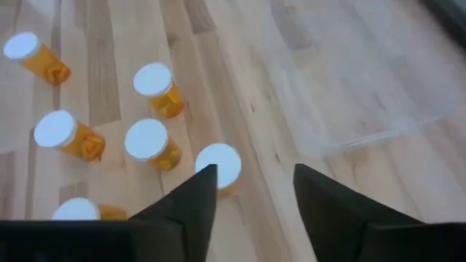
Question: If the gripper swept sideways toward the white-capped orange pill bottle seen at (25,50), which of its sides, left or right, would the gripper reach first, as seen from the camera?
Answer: right

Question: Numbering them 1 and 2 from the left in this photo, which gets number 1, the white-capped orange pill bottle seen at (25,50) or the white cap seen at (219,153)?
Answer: the white-capped orange pill bottle

